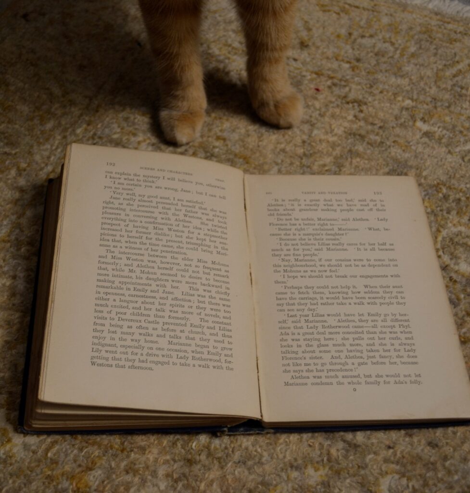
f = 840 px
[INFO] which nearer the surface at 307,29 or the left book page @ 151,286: the left book page @ 151,286
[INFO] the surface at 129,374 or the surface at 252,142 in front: the surface at 129,374
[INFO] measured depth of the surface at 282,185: 56.3 centimetres
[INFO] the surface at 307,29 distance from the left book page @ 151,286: 30.1 centimetres
